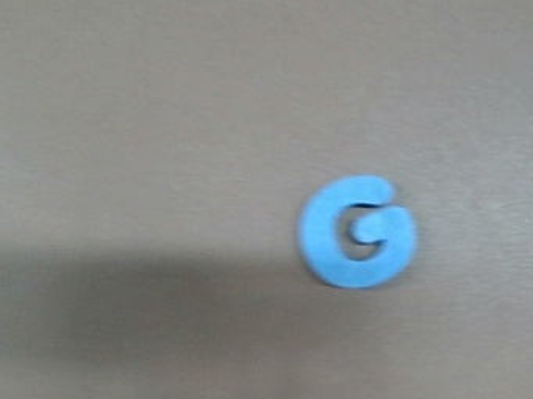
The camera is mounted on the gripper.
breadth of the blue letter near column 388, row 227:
31 mm
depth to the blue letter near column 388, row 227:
170 mm
